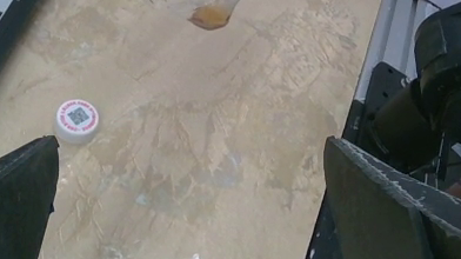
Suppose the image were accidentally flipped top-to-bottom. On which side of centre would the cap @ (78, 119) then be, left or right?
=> Left
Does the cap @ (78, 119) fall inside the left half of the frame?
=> Yes
